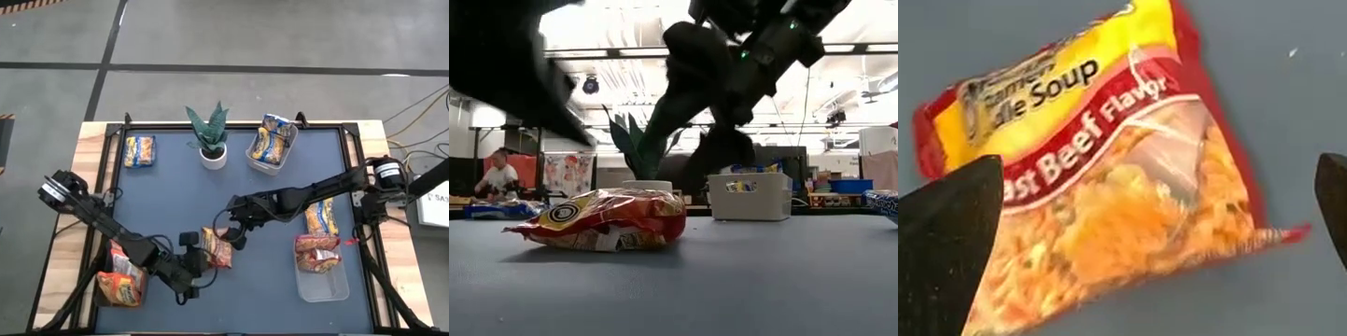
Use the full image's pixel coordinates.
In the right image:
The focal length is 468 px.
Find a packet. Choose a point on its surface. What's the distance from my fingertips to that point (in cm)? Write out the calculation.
Where the fingertips would meet: pixel (1169, 181), depth ≈ 10.9 cm
Packet: pixel (1100, 182), depth ≈ 15.4 cm
Forward = object depth − fingertip depth = 15.4 − 10.9 = 4.5 cm
Right of the fingertips ≈ -1.9 cm
Down from the fingertips ≈ 0.8 cm
Straight-line distance = √(forward² + right² + down²) = √(4.5² + (-1.9)² + 0.8²) = 4.9 cm
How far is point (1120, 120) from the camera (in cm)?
15.6
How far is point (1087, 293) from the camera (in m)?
0.152
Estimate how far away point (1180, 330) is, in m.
0.167
